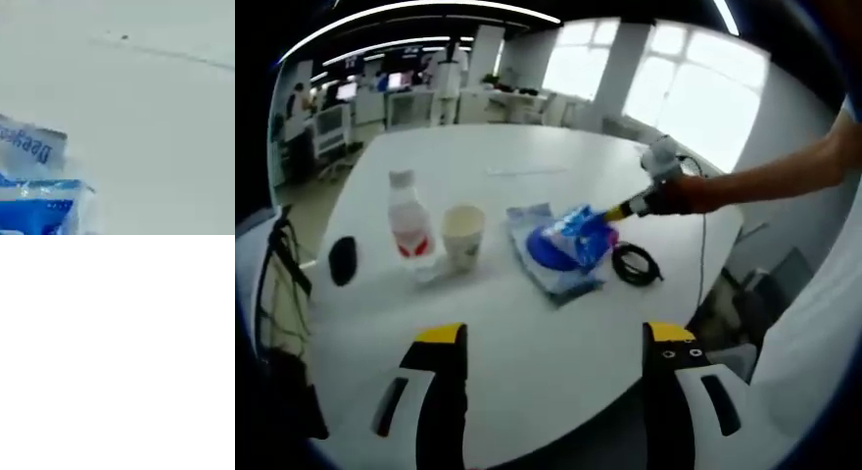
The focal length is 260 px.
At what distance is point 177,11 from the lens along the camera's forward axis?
44.7cm

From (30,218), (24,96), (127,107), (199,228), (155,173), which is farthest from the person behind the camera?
(24,96)

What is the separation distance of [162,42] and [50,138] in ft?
0.760

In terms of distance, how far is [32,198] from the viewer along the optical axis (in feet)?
0.431

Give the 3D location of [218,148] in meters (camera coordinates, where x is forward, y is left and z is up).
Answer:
(0.223, -0.094, -0.025)

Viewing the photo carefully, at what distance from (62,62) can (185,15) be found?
248mm

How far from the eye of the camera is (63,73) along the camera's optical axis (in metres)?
0.327

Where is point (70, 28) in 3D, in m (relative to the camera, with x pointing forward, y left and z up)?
(0.429, 0.074, 0.158)

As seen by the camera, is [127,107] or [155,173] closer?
[155,173]

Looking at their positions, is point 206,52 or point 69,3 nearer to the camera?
point 206,52

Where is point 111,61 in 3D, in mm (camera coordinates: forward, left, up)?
(335, 5, 74)

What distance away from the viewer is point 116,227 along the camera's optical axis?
0.177 m

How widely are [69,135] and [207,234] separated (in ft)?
0.512

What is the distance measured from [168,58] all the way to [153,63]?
0.025 meters

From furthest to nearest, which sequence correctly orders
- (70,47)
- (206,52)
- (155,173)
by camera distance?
1. (70,47)
2. (206,52)
3. (155,173)

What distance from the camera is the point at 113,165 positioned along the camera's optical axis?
0.716ft

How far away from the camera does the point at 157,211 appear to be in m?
0.185

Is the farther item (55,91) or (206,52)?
(206,52)

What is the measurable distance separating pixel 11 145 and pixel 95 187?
86 millimetres

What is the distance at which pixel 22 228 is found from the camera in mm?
113

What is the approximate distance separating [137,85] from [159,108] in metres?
0.045

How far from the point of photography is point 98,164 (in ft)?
0.721

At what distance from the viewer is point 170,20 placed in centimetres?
41.8
